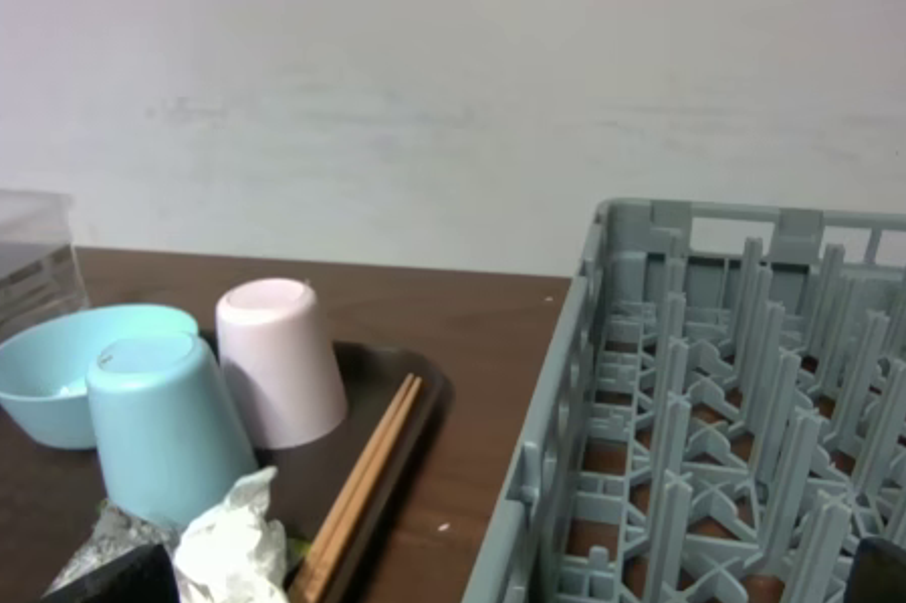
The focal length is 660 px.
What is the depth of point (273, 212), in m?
0.64
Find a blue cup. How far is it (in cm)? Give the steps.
Location: (178, 456)
Edges: (100, 454), (230, 400)
Size in pixels = sqrt((230 - 100)^2 + (454 - 400)^2) = 141 px
Physical size ≈ 6.8 cm
Depth = focal length * physical size / size in pixels = 660 * 6.8 / 141 = 31.8 cm
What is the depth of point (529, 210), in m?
0.60
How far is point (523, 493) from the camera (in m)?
0.22
